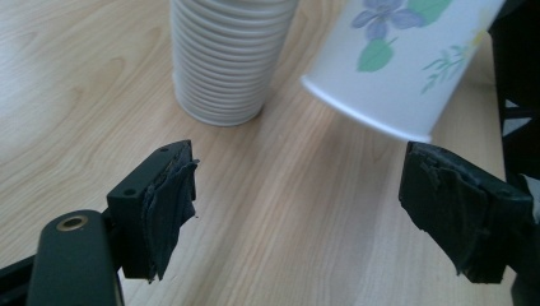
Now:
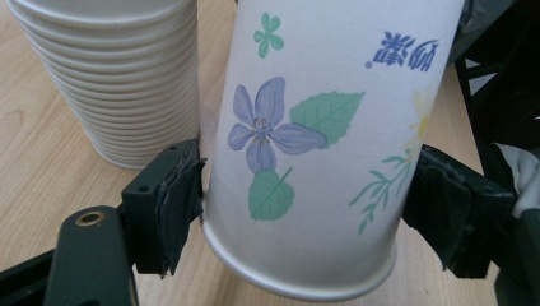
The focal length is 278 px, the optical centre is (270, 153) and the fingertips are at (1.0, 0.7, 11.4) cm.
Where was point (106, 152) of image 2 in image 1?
[188, 103]
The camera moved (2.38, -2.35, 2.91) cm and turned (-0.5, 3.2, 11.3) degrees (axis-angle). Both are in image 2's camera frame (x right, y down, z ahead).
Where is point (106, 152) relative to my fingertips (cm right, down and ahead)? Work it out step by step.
Match in image 1: (188, 103)
Lens distortion: small
Corrected for the turn = (188, 103) rotated by (0.5, -3.2, -11.3) degrees = (162, 118)
Parallax in x = 162 − 106 = 56 px
Pixels from centre = 162 − 270 = -108 px
Depth = (focal length × move right − pixels from centre × move ahead) ÷ parallax = (278 × 2.38 − (-108) × 2.91) ÷ 56 = (661.64 − (-314.28)) ÷ 56 = 975.92 ÷ 56 = 17.4 cm
Right of the camera = (x − centre x) × depth ÷ focal length = (106 − 270) × 17.4 ÷ 278 = -10.3 cm
Down from the camera = (y − centre y) × depth ÷ focal length = (152 − 153) × 17.4 ÷ 278 = -0.1 cm
Offset = (right, down, depth) − fingertips = (-10.3, -0.1, 17.4) − (1.0, 0.7, 11.4) = (-11.3, -0.8, 6.0) cm
Is that point where the fingertips would close? no
